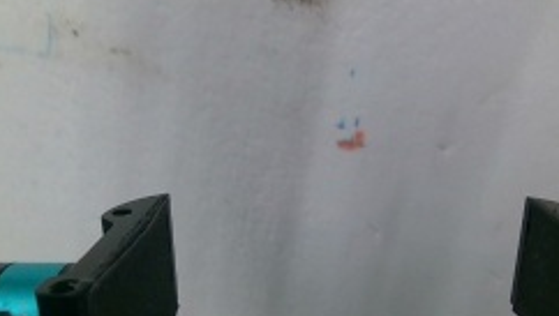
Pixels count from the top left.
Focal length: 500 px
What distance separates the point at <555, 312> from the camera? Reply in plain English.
0.087 metres or so.

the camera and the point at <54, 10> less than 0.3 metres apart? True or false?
true

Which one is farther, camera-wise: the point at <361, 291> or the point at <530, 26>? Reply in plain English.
Farther: the point at <361, 291>

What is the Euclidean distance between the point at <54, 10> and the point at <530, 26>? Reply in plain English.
Straight line: 0.145 metres.

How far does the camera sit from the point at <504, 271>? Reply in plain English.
0.162 metres.

